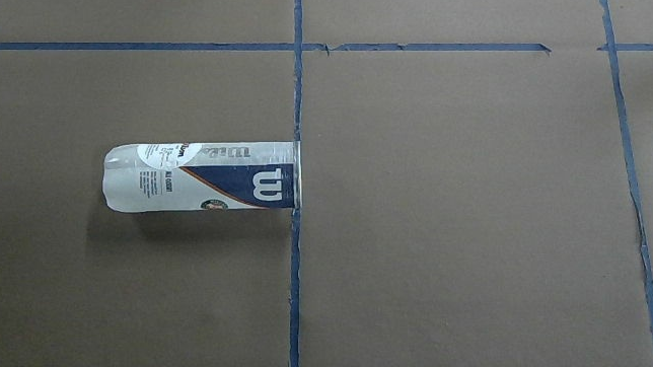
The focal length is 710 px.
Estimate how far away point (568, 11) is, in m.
0.92
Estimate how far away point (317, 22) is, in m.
0.91
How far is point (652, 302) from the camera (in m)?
0.79
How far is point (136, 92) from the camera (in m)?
0.87
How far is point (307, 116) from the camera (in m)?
0.86
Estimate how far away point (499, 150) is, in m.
0.85
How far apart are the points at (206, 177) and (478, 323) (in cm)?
33.9
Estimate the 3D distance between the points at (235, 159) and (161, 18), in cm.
24.8
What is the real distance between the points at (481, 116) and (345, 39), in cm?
19.5
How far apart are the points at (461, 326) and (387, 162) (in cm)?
20.4
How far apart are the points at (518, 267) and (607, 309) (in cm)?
10.6
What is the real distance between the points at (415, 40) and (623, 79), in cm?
26.3
